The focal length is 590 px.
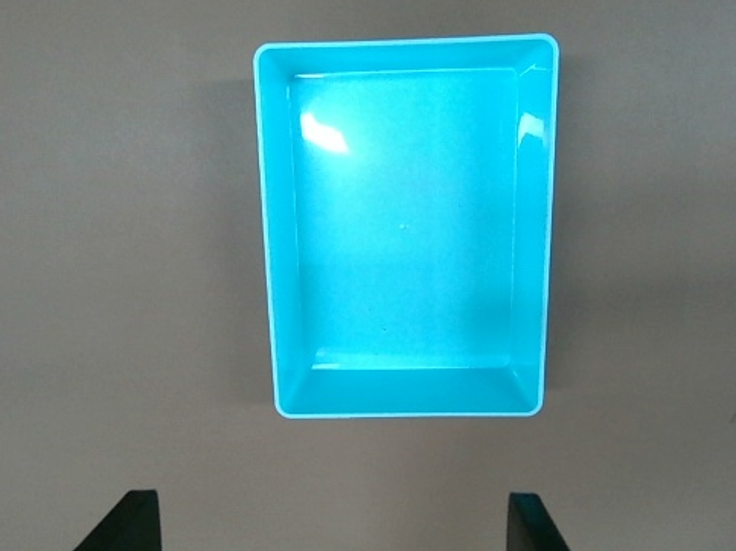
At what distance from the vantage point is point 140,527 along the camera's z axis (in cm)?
13.7

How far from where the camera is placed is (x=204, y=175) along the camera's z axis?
0.597 meters

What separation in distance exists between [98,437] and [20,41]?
41.8cm

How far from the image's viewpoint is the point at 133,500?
0.463ft

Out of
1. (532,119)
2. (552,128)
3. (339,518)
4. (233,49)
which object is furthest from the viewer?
(339,518)

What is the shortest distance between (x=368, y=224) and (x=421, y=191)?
6.3cm

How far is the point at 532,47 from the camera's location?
49.0cm

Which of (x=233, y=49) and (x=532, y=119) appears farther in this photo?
(x=233, y=49)

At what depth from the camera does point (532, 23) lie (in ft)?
1.834

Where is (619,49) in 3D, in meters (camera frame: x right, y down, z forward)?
(0.236, -0.212, 0.560)

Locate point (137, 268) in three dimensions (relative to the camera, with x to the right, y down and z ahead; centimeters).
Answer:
(-24.1, -0.7, 61.9)

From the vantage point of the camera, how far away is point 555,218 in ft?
1.943

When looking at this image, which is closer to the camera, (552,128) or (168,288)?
(552,128)

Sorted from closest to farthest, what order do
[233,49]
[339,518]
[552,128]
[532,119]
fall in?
[552,128] → [532,119] → [233,49] → [339,518]

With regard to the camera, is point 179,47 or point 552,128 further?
point 179,47

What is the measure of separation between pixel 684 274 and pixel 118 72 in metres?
0.599

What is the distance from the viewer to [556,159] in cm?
58.2

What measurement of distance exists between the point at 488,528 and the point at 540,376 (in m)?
0.246

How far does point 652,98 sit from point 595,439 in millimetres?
356

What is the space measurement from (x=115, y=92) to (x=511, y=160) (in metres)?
0.394

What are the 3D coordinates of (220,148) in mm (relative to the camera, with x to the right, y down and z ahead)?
(-146, -126, 592)

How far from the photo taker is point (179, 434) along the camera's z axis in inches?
25.74

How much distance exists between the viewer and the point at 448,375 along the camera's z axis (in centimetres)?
60.8
